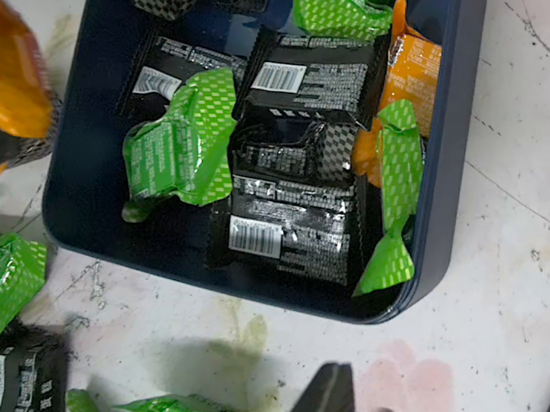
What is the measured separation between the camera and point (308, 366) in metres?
0.287

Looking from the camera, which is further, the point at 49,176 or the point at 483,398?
the point at 49,176

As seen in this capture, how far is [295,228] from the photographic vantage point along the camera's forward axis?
9.90 inches

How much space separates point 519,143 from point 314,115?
0.100 metres

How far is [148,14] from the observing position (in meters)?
0.312

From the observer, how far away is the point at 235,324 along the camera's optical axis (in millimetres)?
309

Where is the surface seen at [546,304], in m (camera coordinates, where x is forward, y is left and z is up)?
(0.222, -0.122, -0.045)

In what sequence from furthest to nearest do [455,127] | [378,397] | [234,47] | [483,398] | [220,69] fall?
[234,47], [220,69], [378,397], [483,398], [455,127]

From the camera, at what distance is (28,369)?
35.2 cm

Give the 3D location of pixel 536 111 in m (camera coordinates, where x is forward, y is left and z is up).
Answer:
(0.222, -0.122, 0.039)

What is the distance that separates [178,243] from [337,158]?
4.36 inches

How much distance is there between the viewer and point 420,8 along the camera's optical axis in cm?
25.0

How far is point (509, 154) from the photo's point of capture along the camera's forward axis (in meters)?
0.229

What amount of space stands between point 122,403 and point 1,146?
0.611ft

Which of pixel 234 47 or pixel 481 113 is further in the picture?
pixel 234 47

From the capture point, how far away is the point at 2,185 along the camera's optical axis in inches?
15.69

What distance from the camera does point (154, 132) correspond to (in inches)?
11.77

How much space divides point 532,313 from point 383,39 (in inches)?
5.52

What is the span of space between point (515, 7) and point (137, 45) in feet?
0.680

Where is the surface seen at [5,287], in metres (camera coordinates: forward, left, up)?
(0.373, 0.142, -0.037)

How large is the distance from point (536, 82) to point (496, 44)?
0.090ft

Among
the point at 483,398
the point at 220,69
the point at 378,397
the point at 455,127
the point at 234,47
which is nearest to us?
the point at 455,127

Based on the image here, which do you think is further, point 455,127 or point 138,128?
point 138,128
